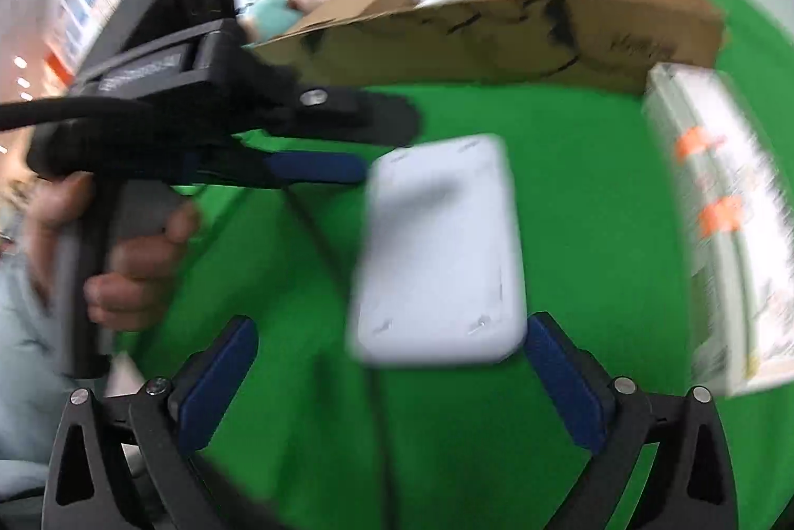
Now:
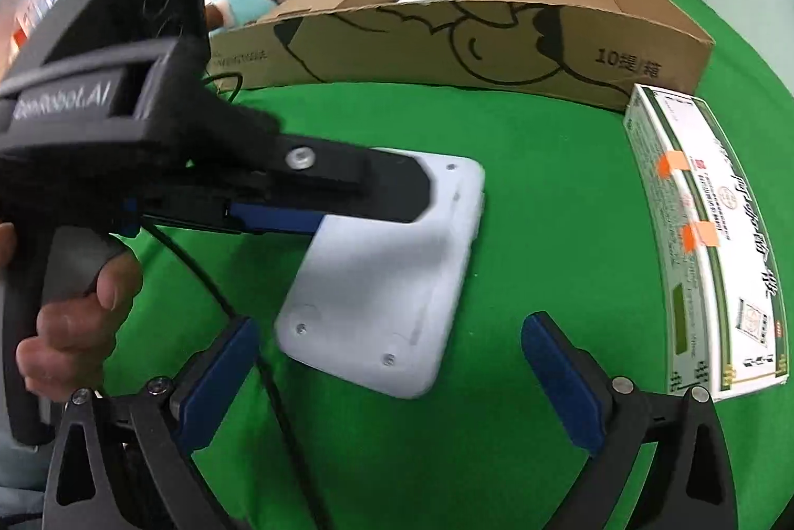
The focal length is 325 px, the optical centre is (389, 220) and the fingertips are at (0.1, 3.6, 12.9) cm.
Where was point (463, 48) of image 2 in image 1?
[479, 46]
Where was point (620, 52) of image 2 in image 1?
[634, 36]
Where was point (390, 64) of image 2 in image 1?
[413, 64]
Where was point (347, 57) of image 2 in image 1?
[371, 63]
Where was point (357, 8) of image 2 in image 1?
[377, 15]
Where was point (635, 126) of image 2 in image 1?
[653, 110]
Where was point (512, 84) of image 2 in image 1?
[531, 77]
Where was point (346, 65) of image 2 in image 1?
[370, 71]
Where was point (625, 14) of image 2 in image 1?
[631, 0]
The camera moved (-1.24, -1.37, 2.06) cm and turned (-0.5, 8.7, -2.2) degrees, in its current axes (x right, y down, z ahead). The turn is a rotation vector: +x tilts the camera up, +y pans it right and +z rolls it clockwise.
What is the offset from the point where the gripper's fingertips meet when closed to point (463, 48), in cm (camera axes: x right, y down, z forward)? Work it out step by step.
Same point in image 1: (479, 46)
Lens distortion: too large to triangulate
Estimated depth ≈ 18.3 cm
Right of the camera ≈ 4.8 cm
Down from the camera ≈ -11.0 cm
From the fingertips = (right, down, depth) − fingertips = (4.8, -11.0, 18.3) − (0.1, 3.6, 12.9) = (4.7, -14.6, 5.4) cm
Between the fingers? no
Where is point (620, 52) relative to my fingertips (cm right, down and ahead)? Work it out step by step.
Same point in image 1: (634, 36)
Lens distortion: too large to triangulate
Estimated depth ≈ 13.8 cm
Right of the camera ≈ 13.9 cm
Down from the camera ≈ -10.1 cm
From the fingertips = (right, down, depth) − fingertips = (13.9, -10.1, 13.8) − (0.1, 3.6, 12.9) = (13.8, -13.7, 0.9) cm
Between the fingers? no
